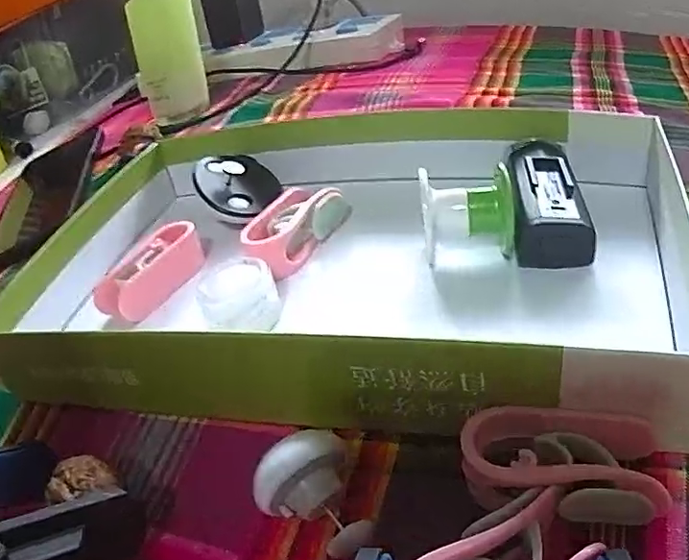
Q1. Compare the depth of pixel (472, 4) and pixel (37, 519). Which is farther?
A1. pixel (472, 4)

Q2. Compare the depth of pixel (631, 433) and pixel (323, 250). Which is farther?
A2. pixel (323, 250)

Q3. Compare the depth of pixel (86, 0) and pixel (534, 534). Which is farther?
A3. pixel (86, 0)

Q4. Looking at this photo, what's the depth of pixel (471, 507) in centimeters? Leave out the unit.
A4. 13.3

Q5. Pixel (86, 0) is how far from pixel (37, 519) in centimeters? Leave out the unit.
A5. 63.8

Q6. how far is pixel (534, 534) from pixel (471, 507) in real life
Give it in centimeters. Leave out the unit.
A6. 2.5

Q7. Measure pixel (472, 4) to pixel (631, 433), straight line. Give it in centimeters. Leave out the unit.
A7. 57.9

